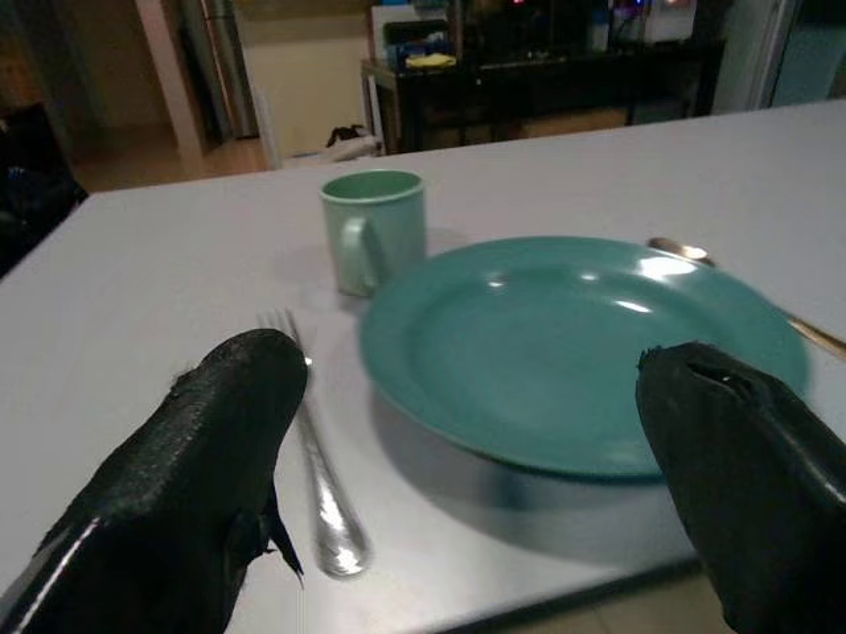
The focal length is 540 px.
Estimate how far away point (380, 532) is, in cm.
23.0
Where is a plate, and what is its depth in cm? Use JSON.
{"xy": [506, 344], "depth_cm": 33.0}
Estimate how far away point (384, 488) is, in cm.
24.9
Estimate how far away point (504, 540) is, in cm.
22.4
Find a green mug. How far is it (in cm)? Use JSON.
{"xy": [374, 208], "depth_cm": 37.4}
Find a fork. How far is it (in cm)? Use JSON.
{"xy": [341, 542], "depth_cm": 22.8}
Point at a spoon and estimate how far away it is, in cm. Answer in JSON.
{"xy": [817, 336], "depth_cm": 33.3}
